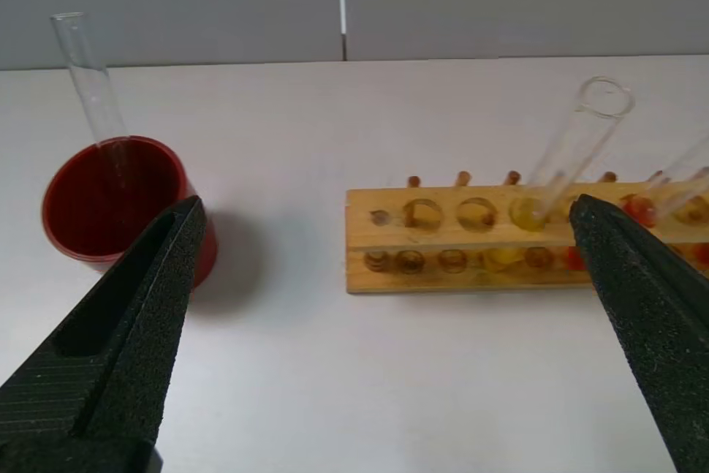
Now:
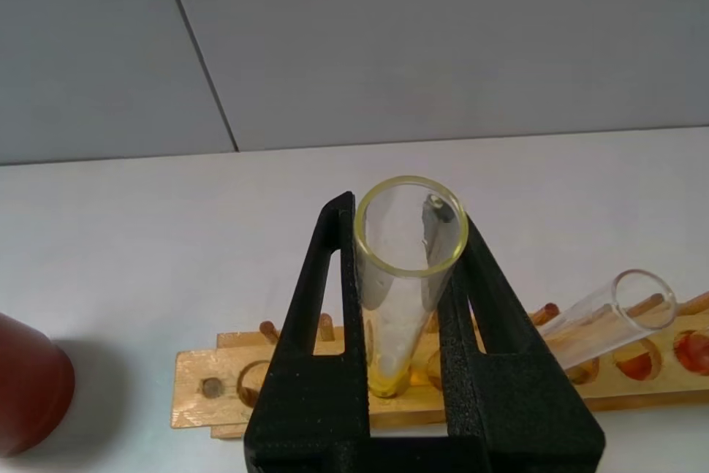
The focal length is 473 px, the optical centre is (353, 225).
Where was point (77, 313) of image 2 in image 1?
[212, 191]
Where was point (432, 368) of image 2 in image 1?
[564, 210]
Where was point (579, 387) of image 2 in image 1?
[694, 228]
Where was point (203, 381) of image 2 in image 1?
[372, 212]
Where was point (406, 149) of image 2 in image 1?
[501, 64]
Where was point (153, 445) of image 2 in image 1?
[291, 297]
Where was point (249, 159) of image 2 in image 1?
[356, 68]
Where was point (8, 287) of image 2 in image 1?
hidden
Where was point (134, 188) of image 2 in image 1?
[253, 89]
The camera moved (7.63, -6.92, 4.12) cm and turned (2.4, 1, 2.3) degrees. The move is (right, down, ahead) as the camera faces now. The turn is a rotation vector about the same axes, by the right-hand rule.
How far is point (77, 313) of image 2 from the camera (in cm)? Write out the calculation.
In image 1: (212, 191)
Lens distortion: small
With the camera's turn undone = (212, 191) rotated by (-2.4, -1, -2.3) degrees = (202, 217)
Disparity in x = 202 - 77 = 125 px
Pixels from centre = 202 - 353 = -151 px
Depth = (focal length * move right - pixels from centre * move ahead) / disparity = (473 * 7.63 - (-151) * 4.12) / 125 = (3608.99 - (-622.12)) / 125 = 4231.11 / 125 = 33.8 cm
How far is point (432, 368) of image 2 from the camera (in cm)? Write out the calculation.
In image 1: (564, 210)
Lens distortion: small
With the camera's turn undone = (564, 210) rotated by (-2.4, -1, -2.3) degrees = (554, 222)
Disparity in y = 222 - 368 = -146 px
Pixels from centre = 222 - 225 = -3 px
Depth = (focal length * move down - pixels from centre * move ahead) / disparity = (473 * (-6.92) - (-3) * 4.12) / (-146) = (-3273.16 - (-12.36)) / (-146) = -3260.8 / (-146) = 22.3 cm
